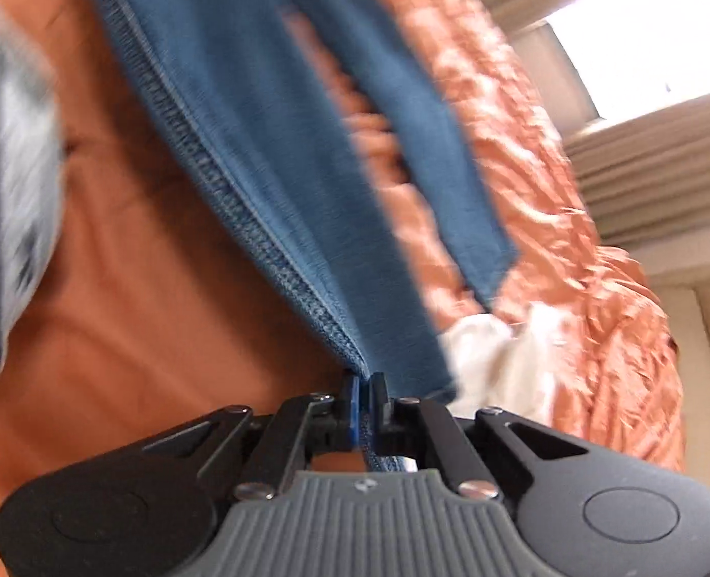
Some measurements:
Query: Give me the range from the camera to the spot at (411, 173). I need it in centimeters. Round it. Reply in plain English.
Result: In camera coordinates, the spot at (411, 173) has a depth of 37 cm.
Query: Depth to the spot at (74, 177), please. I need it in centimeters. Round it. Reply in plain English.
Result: The distance from the camera to the spot at (74, 177) is 15 cm.
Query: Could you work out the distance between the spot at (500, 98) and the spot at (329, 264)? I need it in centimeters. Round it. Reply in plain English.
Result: Measured in 3D, the distance from the spot at (500, 98) to the spot at (329, 264) is 65 cm.
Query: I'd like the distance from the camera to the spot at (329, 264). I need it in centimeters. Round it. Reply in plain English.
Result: As far as I can tell, the spot at (329, 264) is 27 cm from the camera.
